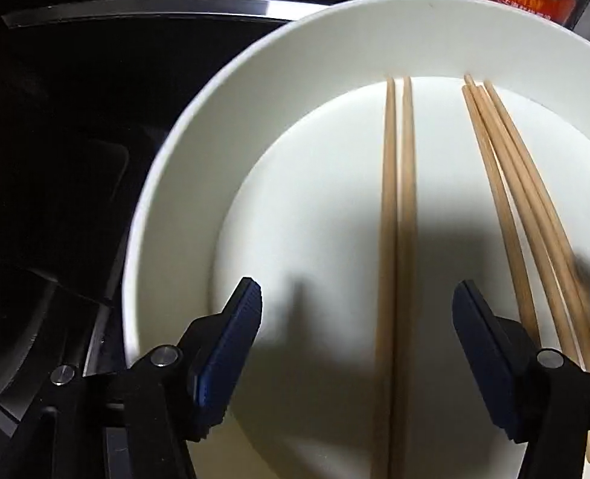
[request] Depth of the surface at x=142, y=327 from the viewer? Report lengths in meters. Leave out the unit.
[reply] 0.108
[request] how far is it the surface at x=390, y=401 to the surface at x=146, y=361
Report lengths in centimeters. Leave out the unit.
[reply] 10.6
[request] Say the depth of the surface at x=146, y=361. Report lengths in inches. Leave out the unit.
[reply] 3.1
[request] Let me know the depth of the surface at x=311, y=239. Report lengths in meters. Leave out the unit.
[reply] 0.171
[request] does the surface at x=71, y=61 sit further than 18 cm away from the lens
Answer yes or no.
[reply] Yes.
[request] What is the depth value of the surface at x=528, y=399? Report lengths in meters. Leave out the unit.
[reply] 0.063
